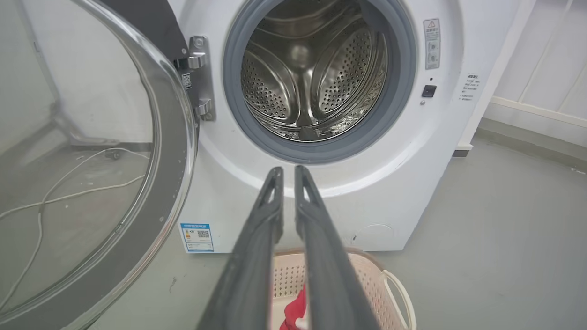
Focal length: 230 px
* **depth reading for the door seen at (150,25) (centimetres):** 25.6
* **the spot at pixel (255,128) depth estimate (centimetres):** 44.8
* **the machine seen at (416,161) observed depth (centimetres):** 48.7
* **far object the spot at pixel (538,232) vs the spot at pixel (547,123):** spot at pixel (547,123)
